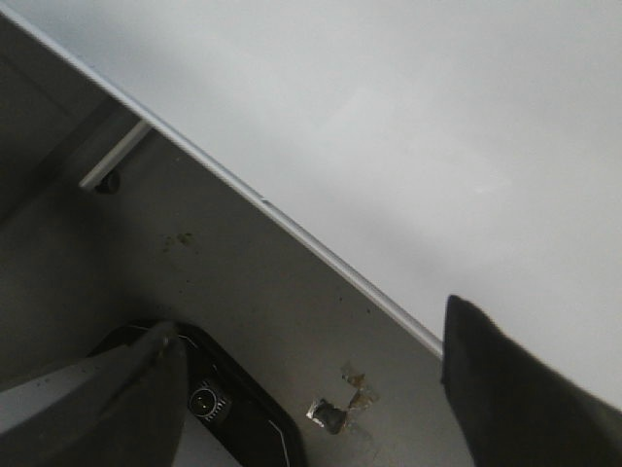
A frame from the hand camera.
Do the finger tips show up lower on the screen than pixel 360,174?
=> Yes.
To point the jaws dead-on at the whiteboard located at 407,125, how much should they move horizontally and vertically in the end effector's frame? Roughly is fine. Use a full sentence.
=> Aiming the tool tip at the whiteboard located at 407,125 without moving forward requires 6 centimetres right and 2 centimetres up.
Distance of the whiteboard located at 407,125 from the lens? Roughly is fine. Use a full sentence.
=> Along the camera's viewing axis, the whiteboard located at 407,125 is 32 centimetres out.
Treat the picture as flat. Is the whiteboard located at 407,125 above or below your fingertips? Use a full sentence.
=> The whiteboard located at 407,125 appears above the fingertips in the picture.
